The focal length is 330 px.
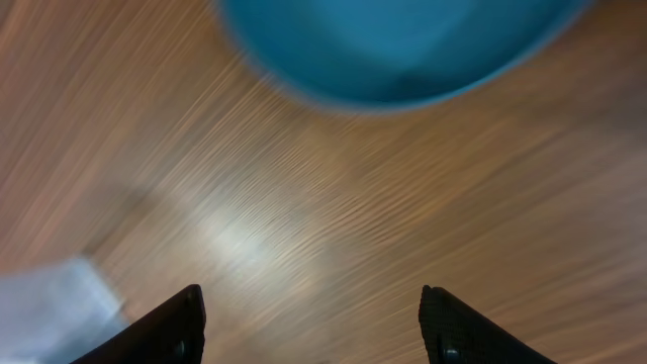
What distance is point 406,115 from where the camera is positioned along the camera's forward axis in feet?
0.68

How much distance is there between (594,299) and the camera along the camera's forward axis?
0.613 feet

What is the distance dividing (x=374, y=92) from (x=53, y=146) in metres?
0.33

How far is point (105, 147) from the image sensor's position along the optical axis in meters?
0.30

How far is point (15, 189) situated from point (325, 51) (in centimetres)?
38.1

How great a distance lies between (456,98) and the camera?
196mm

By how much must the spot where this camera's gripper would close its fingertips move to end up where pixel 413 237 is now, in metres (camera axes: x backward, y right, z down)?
(-0.122, 0.062, 0.002)

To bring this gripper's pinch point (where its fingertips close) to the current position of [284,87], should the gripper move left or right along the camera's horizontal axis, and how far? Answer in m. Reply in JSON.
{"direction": "left", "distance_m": 0.025}

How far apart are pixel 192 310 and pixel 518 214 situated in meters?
0.19

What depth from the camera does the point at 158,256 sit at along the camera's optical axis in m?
0.30

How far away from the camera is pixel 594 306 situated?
0.19 meters

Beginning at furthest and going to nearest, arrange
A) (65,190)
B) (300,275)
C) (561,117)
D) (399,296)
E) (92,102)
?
(65,190) > (92,102) > (300,275) > (399,296) > (561,117)

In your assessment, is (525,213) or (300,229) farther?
(300,229)

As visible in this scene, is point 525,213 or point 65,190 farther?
point 65,190

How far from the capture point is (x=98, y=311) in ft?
1.10

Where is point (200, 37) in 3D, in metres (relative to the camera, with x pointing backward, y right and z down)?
(-0.250, -0.092, -0.110)

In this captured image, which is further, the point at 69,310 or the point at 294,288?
the point at 69,310

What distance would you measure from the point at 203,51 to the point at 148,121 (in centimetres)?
8.2

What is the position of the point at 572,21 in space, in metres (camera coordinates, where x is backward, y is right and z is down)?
(-0.172, 0.133, -0.084)

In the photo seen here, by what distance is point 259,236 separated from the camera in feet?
0.85

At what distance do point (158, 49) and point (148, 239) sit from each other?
0.17m

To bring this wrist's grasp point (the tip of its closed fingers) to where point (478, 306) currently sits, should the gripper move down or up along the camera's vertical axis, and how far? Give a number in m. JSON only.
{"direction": "down", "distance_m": 0.046}

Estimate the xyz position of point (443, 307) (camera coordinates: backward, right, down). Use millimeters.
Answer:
(-80, 30, 31)

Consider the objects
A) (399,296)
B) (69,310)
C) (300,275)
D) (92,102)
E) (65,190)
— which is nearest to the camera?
(399,296)

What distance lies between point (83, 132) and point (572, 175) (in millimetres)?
391

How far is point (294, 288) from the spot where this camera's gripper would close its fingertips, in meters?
0.17

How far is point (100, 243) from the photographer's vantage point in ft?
1.06
